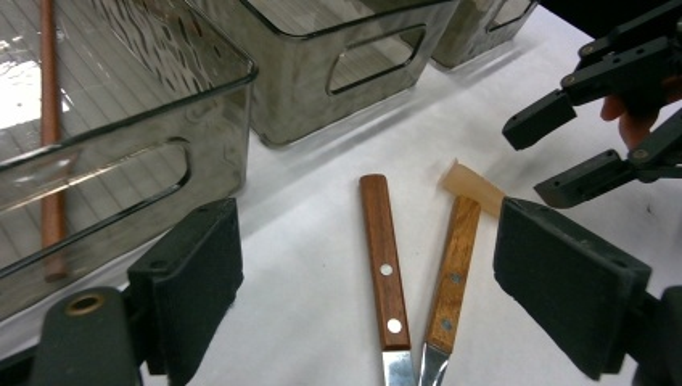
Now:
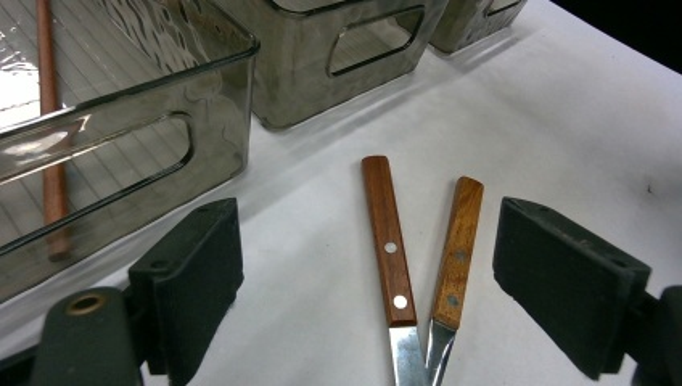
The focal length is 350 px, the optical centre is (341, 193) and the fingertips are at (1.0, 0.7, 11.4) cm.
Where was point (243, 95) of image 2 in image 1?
[242, 118]
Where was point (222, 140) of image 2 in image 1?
[221, 160]
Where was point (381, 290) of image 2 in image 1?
[376, 311]
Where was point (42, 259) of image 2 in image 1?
[39, 280]
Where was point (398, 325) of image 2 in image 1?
[391, 349]
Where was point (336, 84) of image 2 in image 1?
[337, 101]
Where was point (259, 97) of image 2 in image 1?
[259, 114]
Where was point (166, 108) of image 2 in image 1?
[164, 135]
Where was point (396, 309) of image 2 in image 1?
[390, 333]
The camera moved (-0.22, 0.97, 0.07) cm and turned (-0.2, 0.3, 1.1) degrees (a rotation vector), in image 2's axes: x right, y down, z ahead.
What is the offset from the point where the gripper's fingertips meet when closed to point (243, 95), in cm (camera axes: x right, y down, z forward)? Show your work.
In image 1: (242, 118)
Lens distortion: small
Corrected for the turn = (242, 118) rotated by (0.2, -0.3, -1.1) degrees = (239, 119)
Shift in y = 119 − 95 = 24 px
Pixels from centre = 119 − 193 = -74 px
Depth = (focal length × move down − pixels from centre × move ahead) ÷ shift = (350 × 0.97 − (-74) × 0.07) ÷ 24 = (339.5 − (-5.18)) ÷ 24 = 344.68 ÷ 24 = 14.4 cm
Right of the camera = (x − centre x) × depth ÷ focal length = (243 − 341) × 14.4 ÷ 350 = -4.0 cm
Down from the camera = (y − centre y) × depth ÷ focal length = (95 − 193) × 14.4 ÷ 350 = -4.0 cm
From the fingertips = (right, down, depth) − fingertips = (-4.0, -4.0, 14.4) − (1.0, 0.7, 11.4) = (-5.0, -4.7, 3.0) cm
Would closing now pinch that exact spot? no
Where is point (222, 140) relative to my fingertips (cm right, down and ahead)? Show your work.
In image 1: (221, 160)
Lens distortion: small
Corrected for the turn = (221, 160) rotated by (0.2, -0.3, -1.1) degrees = (218, 161)
Shift in y = 161 − 140 = 21 px
Pixels from centre = 161 − 193 = -32 px
Depth = (focal length × move down − pixels from centre × move ahead) ÷ shift = (350 × 0.97 − (-32) × 0.07) ÷ 21 = (339.5 − (-2.24)) ÷ 21 = 341.74 ÷ 21 = 16.3 cm
Right of the camera = (x − centre x) × depth ÷ focal length = (222 − 341) × 16.3 ÷ 350 = -5.5 cm
Down from the camera = (y − centre y) × depth ÷ focal length = (140 − 193) × 16.3 ÷ 350 = -2.5 cm
From the fingertips = (right, down, depth) − fingertips = (-5.5, -2.5, 16.3) − (1.0, 0.7, 11.4) = (-6.5, -3.2, 4.9) cm
Would closing now pinch that exact spot? no
